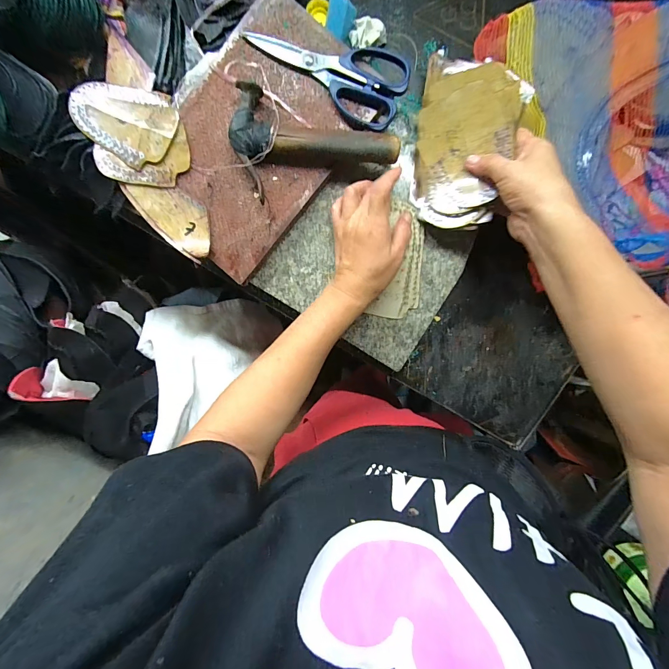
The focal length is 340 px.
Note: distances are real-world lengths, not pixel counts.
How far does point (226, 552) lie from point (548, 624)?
17.6cm

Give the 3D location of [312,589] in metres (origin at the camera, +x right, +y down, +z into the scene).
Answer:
(-0.011, 0.131, 0.172)

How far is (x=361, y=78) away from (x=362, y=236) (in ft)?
0.577

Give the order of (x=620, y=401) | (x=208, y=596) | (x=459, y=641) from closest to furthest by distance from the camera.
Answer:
1. (x=208, y=596)
2. (x=459, y=641)
3. (x=620, y=401)

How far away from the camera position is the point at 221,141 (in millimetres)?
385

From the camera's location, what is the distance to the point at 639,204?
1.219ft

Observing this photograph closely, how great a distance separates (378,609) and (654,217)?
453 mm

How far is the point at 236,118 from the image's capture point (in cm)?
35.8

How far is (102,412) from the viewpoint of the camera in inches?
23.18

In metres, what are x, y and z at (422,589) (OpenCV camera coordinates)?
(0.052, 0.151, 0.199)

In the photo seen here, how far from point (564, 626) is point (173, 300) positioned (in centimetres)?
66.5

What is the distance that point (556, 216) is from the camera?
0.287 meters

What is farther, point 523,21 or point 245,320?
point 245,320

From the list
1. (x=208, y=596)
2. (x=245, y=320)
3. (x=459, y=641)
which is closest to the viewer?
(x=208, y=596)

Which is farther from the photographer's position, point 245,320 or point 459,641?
point 245,320

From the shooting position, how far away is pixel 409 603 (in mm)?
189

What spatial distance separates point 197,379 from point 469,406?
424 millimetres

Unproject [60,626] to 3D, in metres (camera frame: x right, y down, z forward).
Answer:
(-0.113, 0.120, 0.138)

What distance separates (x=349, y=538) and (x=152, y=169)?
1.385 feet

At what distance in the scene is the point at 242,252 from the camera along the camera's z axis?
398mm

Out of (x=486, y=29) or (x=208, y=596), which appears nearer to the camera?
(x=208, y=596)

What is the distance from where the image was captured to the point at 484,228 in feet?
1.340

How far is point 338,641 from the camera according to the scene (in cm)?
16.0
